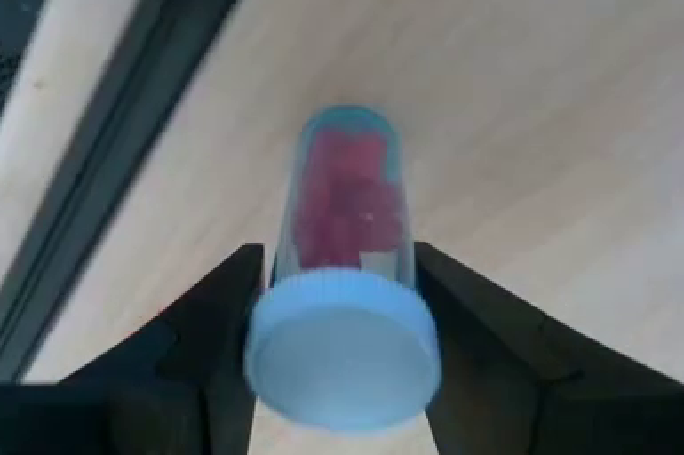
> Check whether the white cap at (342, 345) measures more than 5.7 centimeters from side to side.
no
